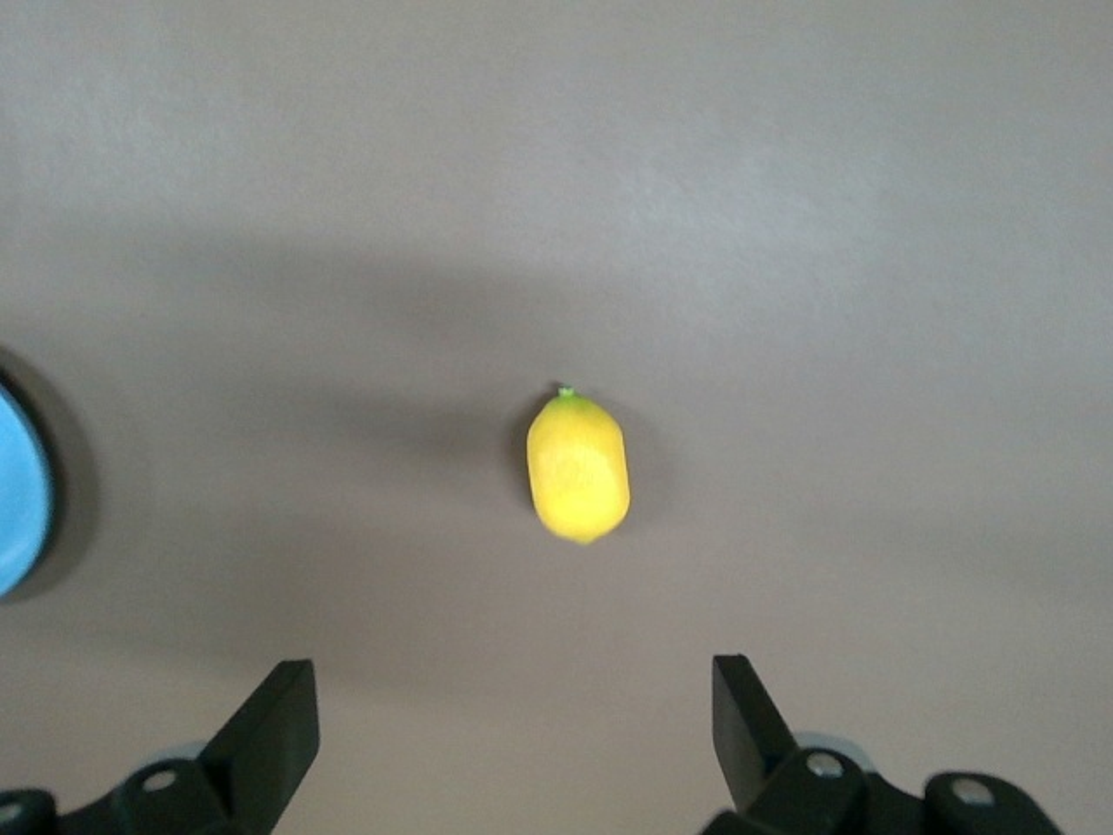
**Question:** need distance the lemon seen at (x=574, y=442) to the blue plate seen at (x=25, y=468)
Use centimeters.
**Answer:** Approximately 36 cm.

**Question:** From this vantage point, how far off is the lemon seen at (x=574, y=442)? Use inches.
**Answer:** About 14 in.

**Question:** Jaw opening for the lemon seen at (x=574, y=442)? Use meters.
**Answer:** 0.05 m wide.

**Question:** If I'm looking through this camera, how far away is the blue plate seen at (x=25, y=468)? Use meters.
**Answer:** The blue plate seen at (x=25, y=468) sits about 0.43 m away.

